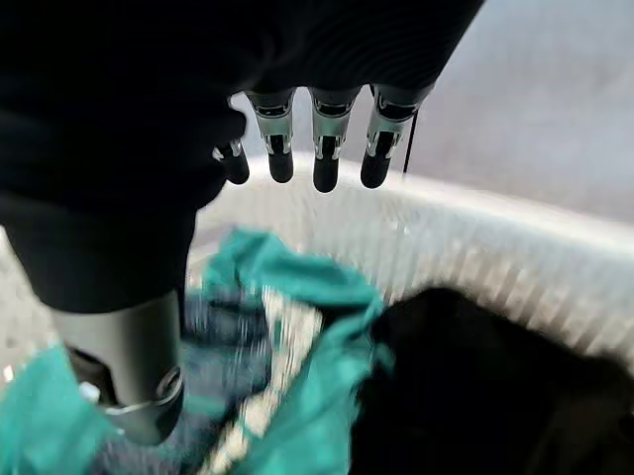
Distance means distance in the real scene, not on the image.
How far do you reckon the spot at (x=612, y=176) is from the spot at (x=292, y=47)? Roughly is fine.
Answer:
45 centimetres
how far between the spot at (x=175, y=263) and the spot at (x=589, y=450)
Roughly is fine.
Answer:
23 centimetres
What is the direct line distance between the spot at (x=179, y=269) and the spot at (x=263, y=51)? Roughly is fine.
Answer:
5 centimetres
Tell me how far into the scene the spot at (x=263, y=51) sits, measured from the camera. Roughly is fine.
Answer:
6 centimetres
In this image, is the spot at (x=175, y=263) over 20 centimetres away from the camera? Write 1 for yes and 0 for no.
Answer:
0
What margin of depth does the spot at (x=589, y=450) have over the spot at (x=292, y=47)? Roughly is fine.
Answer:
9 centimetres
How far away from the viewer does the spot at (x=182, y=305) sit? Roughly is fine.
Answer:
8 centimetres
